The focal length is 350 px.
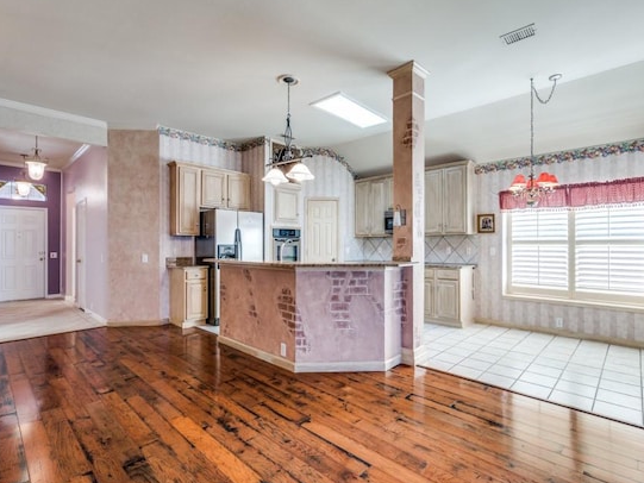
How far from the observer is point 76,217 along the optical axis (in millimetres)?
7073

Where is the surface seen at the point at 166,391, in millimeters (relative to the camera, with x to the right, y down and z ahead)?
(-1265, 1229, 2909)

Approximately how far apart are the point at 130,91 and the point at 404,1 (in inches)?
127

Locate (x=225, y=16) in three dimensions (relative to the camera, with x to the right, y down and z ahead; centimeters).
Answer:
(-74, -174, 273)

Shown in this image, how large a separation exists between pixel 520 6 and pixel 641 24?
41.0 inches

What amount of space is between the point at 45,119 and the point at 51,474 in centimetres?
460

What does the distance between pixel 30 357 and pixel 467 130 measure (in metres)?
5.99

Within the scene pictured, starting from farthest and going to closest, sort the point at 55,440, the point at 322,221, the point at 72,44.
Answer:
1. the point at 322,221
2. the point at 72,44
3. the point at 55,440

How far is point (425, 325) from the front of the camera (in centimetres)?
534

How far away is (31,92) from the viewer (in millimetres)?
4206

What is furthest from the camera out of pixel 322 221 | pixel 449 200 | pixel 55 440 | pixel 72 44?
pixel 322 221

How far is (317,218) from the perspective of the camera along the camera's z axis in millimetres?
6446

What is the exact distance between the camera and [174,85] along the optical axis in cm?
395

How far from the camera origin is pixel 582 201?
4.45 metres

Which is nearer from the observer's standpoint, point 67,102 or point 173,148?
point 67,102

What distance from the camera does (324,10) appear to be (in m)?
2.63

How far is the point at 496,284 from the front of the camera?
5.22m

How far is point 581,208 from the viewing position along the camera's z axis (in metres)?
4.50

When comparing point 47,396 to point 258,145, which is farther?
point 258,145

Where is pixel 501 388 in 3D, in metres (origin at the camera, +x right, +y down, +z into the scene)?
(1.54, 1.25, 2.89)

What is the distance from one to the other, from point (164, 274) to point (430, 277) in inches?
161

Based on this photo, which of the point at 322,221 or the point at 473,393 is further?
the point at 322,221

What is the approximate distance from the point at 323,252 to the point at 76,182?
16.6 feet
